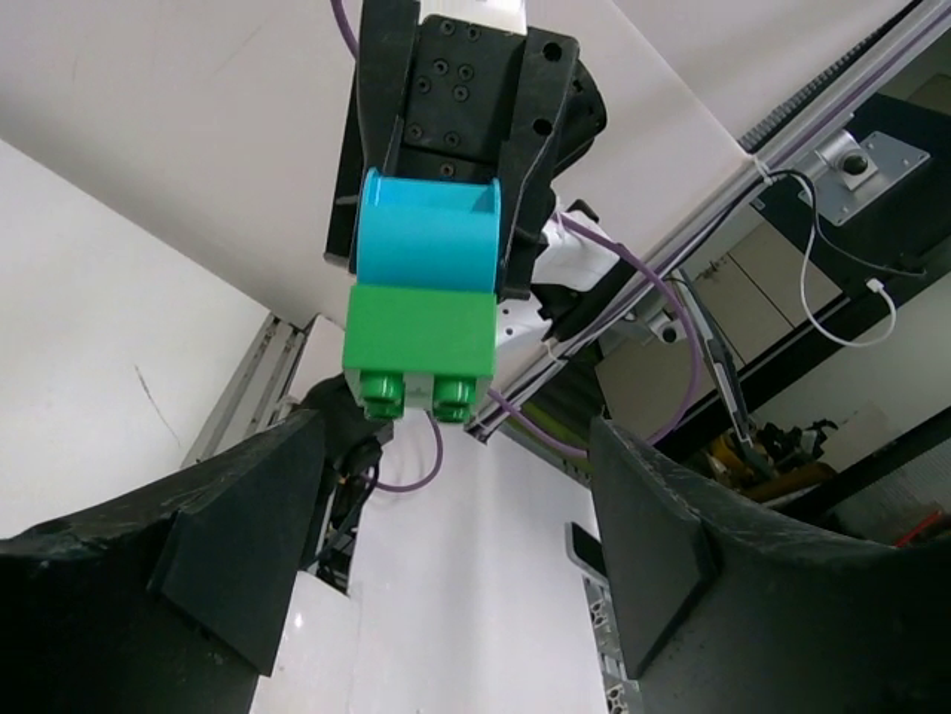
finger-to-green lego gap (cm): 3.2
